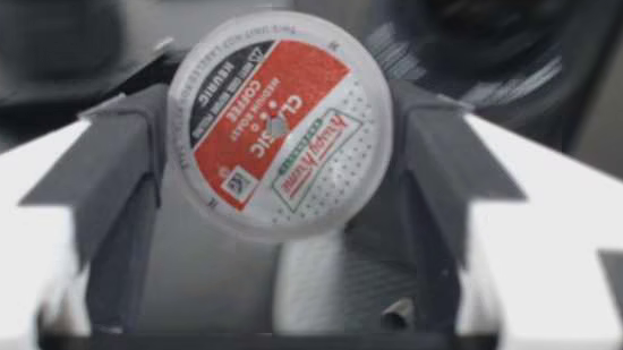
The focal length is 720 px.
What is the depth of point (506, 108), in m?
0.270
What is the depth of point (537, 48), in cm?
27.1
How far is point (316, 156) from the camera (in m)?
0.118
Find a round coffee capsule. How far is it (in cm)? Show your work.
Location: (280, 105)
Opposite edges: (280, 11), (280, 240)
Span in pixels = 240 - 11 = 229 px
Physical span: about 3.8 cm
Distance = focal length * physical span / span in pixels = 720 * 3.8 / 229 = 11.9 cm
